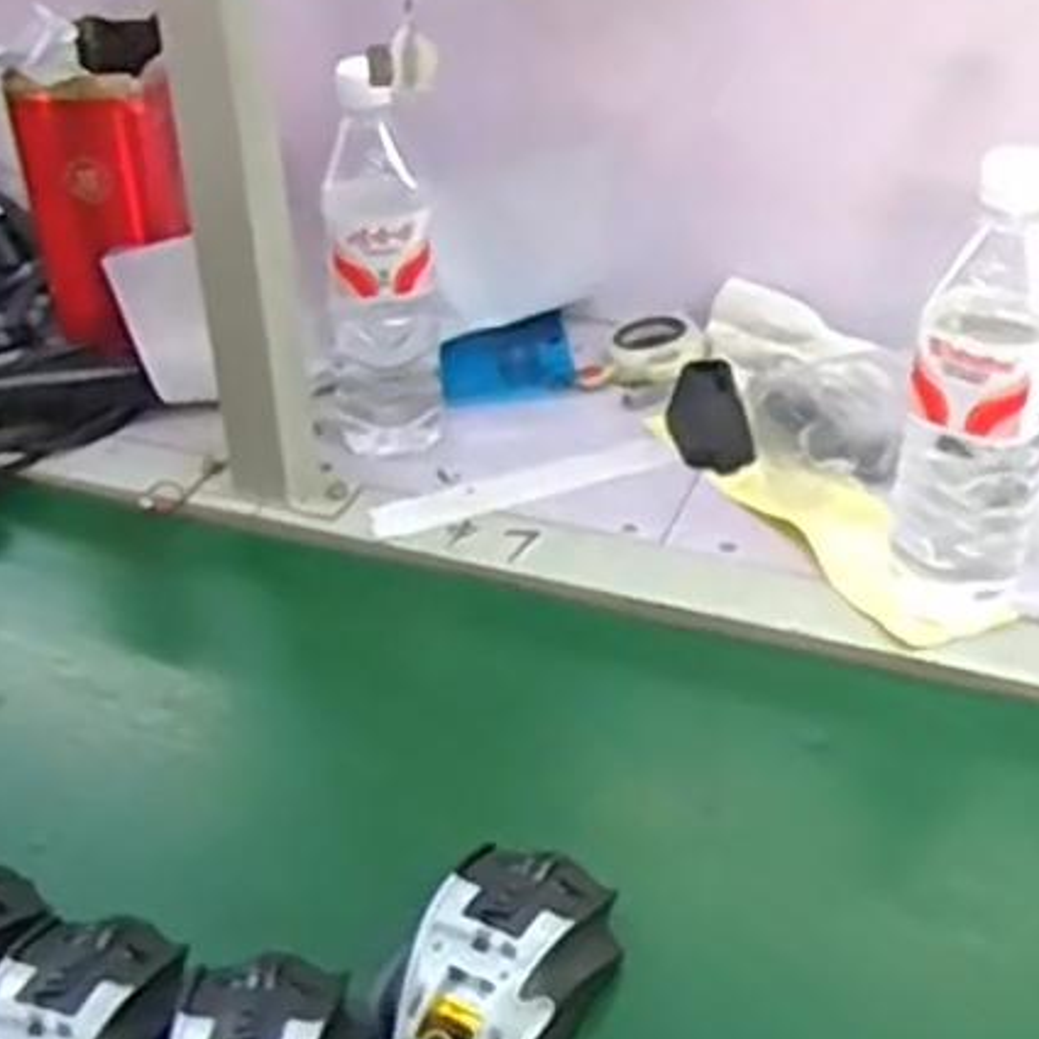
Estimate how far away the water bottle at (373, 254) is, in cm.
88.6
